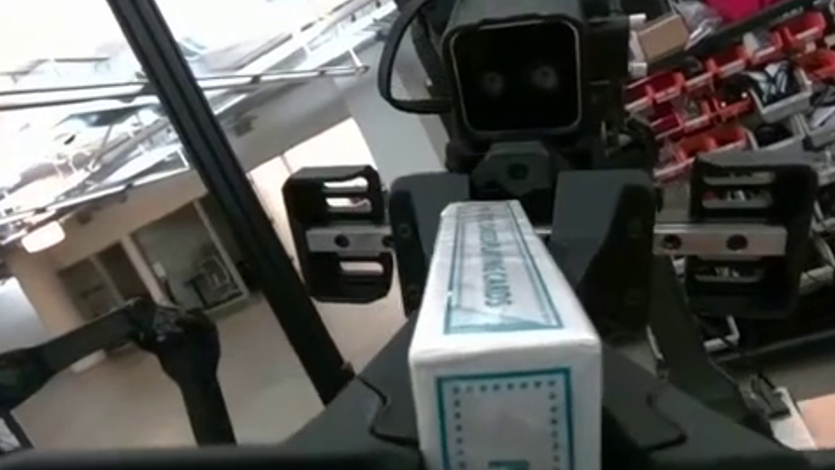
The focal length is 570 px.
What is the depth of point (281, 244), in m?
0.60
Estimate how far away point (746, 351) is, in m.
2.01
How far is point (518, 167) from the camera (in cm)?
20.1
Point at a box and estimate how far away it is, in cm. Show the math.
Location: (506, 348)
Opposite edges: (413, 375), (600, 375)
Apparent span = 600 - 413 = 187 px
Physical span ≈ 1.9 cm
Distance = focal length * physical span / apparent span = 570 * 1.9 / 187 = 5.8 cm
